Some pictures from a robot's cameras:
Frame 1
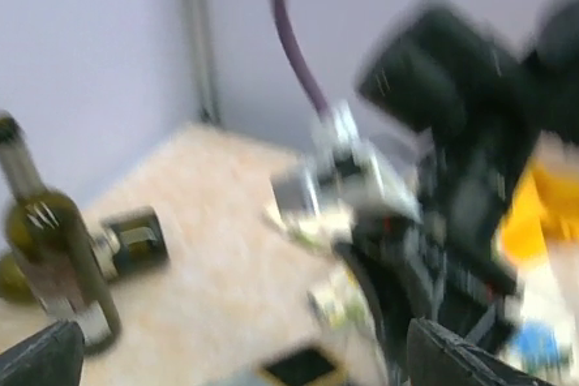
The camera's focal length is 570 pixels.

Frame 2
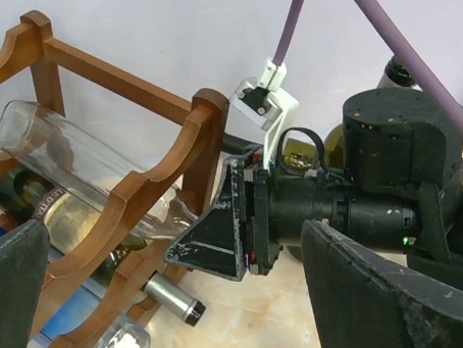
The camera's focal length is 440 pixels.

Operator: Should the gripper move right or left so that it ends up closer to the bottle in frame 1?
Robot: left
